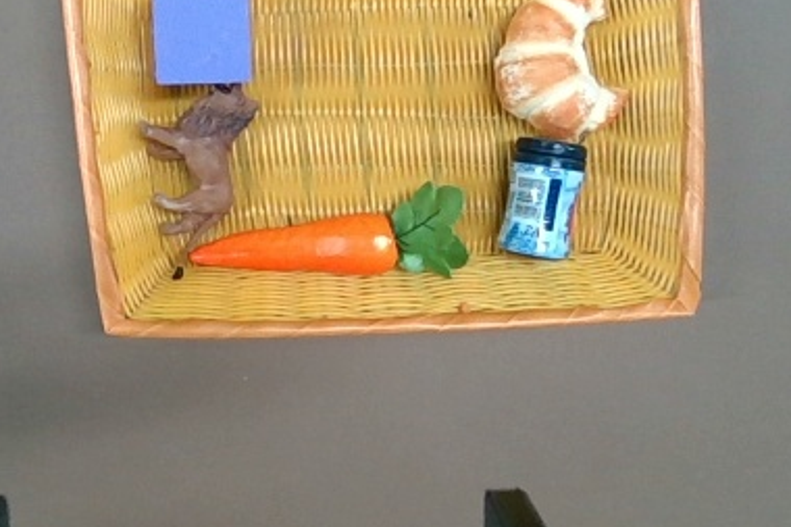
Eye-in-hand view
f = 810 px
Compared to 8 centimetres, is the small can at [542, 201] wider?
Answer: nope
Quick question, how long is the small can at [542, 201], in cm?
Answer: Roughly 7.7 centimetres.
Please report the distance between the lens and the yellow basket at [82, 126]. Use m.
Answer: About 0.497 metres.
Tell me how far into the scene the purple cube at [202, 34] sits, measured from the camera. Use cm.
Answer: Estimated at 49.6 centimetres.
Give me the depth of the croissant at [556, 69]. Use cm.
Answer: I'd say 51.9 centimetres.
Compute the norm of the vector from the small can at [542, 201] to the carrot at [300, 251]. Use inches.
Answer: Close to 6.5 inches.
